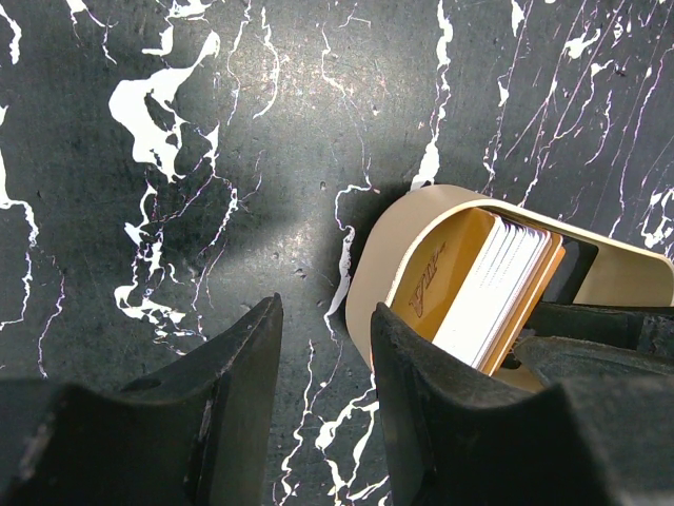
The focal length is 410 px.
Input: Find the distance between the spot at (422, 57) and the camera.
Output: Approx. 18.2 cm
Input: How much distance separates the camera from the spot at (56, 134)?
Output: Approx. 14.9 cm
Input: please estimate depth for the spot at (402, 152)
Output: Approx. 19.5 cm
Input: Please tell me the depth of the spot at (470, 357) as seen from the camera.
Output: Approx. 18.1 cm
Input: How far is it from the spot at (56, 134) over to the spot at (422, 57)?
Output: Approx. 15.1 cm
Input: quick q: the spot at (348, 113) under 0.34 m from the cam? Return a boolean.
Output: True
